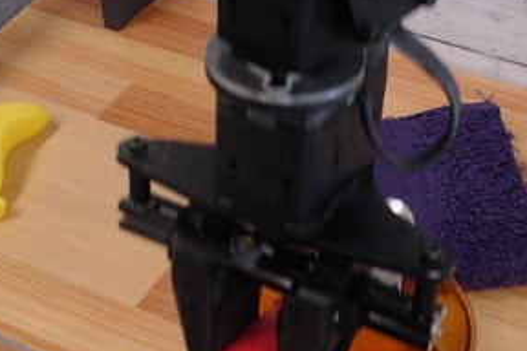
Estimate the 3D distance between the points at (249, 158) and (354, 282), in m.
0.046
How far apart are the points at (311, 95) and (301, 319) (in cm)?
6.9
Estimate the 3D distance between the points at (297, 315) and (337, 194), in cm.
3.5
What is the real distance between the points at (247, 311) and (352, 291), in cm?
5.5
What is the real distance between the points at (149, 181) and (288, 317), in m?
0.059
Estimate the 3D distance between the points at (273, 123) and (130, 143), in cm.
6.2
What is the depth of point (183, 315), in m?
0.325
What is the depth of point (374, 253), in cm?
28.6
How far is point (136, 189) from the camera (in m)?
0.323
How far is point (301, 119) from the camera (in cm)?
26.9
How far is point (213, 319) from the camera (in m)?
0.323
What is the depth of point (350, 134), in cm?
29.5
